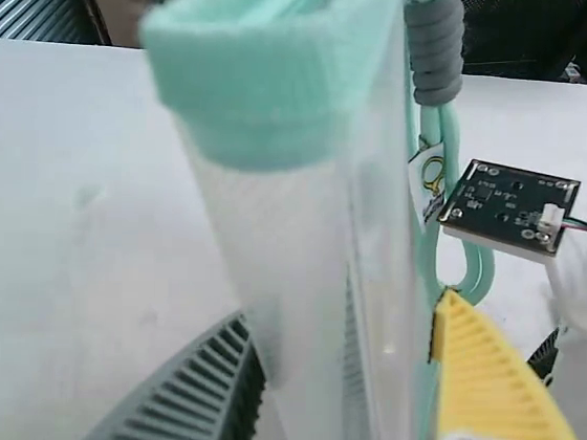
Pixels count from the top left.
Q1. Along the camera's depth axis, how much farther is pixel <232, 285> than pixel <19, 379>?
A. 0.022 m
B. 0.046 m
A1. B

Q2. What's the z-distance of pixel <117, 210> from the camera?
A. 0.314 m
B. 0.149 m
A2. A

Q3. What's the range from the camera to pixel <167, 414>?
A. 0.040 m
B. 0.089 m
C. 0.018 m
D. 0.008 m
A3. B

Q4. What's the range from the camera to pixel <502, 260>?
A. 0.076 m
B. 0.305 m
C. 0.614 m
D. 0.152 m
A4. B

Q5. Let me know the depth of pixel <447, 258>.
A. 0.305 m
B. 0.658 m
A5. A

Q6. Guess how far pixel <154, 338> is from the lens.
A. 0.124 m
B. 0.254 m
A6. B

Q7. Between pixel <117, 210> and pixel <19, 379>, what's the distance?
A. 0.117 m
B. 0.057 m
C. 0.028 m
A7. A

